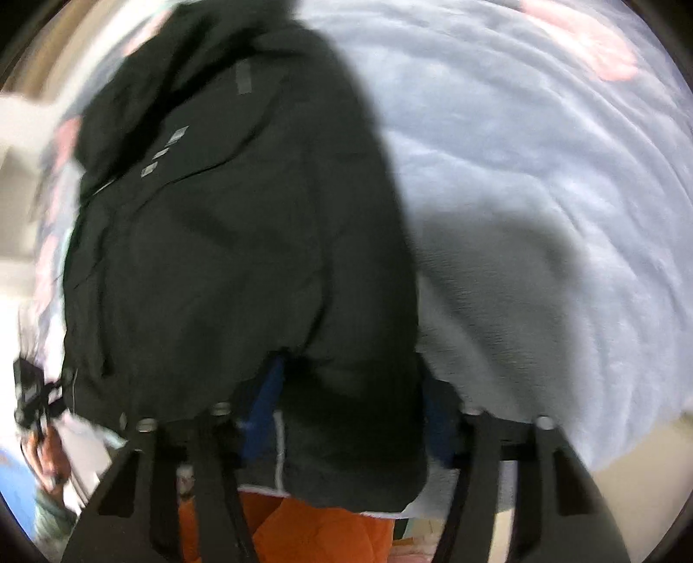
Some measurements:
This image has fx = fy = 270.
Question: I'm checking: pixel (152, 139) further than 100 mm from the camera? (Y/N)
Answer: Y.

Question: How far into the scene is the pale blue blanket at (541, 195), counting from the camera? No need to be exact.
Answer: Roughly 103 mm from the viewpoint.

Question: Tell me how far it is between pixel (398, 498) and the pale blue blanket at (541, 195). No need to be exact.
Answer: My estimate is 160 mm.

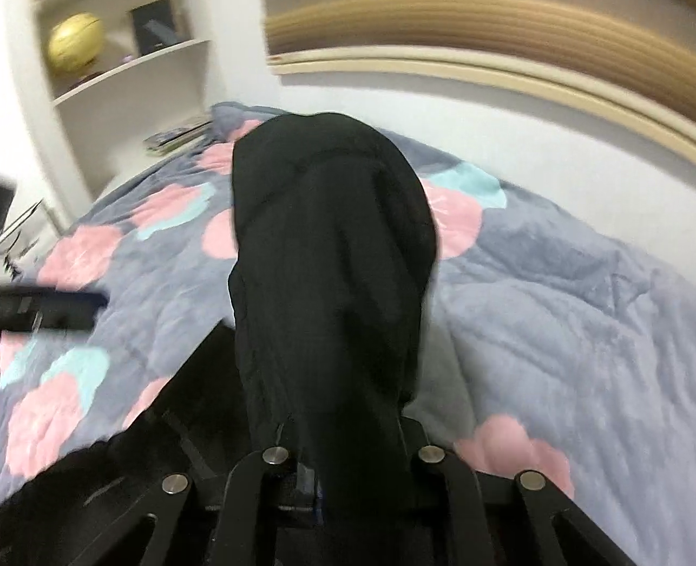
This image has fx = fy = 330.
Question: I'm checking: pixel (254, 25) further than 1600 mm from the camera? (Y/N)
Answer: N.

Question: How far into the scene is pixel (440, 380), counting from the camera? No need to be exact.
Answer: Roughly 359 mm from the viewpoint.

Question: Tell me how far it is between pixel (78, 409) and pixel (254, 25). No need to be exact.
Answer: My estimate is 1014 mm.

